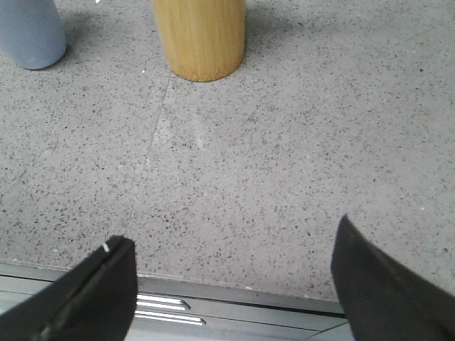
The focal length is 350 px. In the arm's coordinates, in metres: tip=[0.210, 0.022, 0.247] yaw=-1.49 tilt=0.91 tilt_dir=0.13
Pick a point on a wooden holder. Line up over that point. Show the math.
Wooden holder: pixel (201, 31)
Going straight down, the gripper lands at: (247, 319)
Gap right in the picture ~ -0.026 m
Gap up in the picture ~ 0.206 m
Picture right, in the arm's axes = (cos(yaw), sin(yaw)) = (cos(-1.49), sin(-1.49)) = (0.081, -0.997)
Picture up, in the arm's axes = (-sin(yaw), cos(yaw)) = (0.997, 0.081)
Move = gap right * picture right + gap up * picture up = -0.026 * (0.081, -0.997) + 0.206 * (0.997, 0.081) = (0.203, 0.043) m
Target = tip + move = (0.210, 0.022) + (0.203, 0.043) = (0.413, 0.065) m
Length of the move = sqrt(0.203**2 + 0.043**2) = 0.208 m
Lined up to begin with (within 0.02 m)? 0.208 >= 0.02, so no
